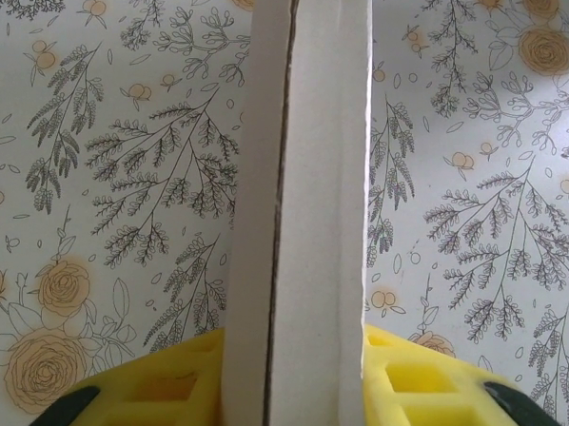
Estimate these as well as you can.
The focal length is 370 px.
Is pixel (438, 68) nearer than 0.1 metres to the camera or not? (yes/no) No.
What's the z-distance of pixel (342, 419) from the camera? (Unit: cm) 6.3 centimetres.
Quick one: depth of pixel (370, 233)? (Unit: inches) 8.4 inches.
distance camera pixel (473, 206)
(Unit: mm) 221 millimetres.
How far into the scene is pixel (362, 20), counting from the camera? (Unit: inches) 3.2 inches.
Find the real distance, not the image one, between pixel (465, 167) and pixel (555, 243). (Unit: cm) 6.8 centimetres.
